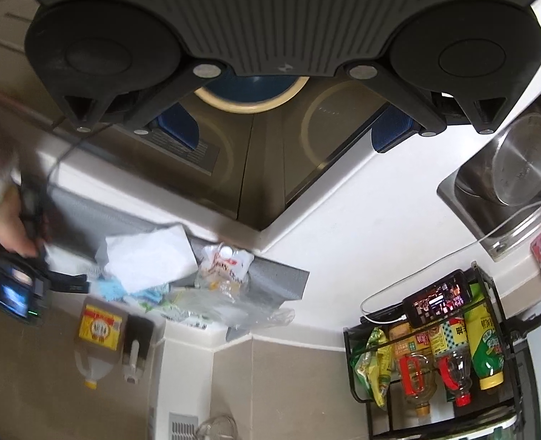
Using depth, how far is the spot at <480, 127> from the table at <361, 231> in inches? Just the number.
12.3

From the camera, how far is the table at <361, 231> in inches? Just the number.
14.8

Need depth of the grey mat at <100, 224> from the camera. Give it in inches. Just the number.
13.9

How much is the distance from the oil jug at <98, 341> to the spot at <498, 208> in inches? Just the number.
38.9

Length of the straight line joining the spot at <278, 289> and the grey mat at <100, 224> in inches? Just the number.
12.1

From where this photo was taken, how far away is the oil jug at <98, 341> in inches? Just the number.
22.9

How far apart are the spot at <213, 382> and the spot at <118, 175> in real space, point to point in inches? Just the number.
24.7

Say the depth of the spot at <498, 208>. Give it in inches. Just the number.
13.7

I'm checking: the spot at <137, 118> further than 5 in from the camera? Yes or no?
no

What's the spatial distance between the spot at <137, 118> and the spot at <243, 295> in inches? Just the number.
14.9

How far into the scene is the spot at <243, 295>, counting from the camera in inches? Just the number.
16.8

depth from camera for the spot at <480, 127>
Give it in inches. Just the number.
2.9

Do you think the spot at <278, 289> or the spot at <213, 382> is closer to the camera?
spot at <278, 289>

